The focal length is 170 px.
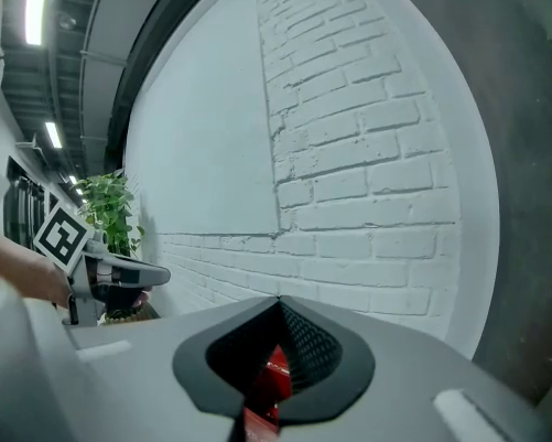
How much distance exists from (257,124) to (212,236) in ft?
1.421

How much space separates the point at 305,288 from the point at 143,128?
78.99 inches

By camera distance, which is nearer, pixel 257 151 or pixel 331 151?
pixel 331 151

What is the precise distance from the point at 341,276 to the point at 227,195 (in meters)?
0.416

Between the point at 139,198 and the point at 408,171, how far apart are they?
2.002m

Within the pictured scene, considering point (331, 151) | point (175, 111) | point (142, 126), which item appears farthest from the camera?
point (142, 126)

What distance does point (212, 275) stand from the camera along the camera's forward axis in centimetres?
65.4

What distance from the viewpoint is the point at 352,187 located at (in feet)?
1.039

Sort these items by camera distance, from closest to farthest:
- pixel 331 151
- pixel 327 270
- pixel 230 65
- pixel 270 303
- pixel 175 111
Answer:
pixel 270 303
pixel 331 151
pixel 327 270
pixel 230 65
pixel 175 111

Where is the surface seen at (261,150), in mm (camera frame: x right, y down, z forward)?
(-40, -194, 436)

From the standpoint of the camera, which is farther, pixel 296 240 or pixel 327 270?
pixel 296 240

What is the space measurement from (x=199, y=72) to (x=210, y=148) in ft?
1.612

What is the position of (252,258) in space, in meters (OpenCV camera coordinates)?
(-0.071, 0.115, 0.501)

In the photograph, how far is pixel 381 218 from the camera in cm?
28.8

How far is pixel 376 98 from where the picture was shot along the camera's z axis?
0.260 m

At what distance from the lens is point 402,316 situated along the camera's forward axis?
0.879 ft

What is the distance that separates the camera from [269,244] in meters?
0.457

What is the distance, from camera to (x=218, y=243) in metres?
0.599

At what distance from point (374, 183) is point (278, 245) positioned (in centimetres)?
27.4

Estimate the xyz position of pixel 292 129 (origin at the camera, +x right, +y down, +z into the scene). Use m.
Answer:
(0.041, -0.228, 0.381)

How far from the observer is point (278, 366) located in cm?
41.7

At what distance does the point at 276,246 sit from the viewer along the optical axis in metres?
0.444

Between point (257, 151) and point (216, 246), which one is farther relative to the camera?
point (216, 246)
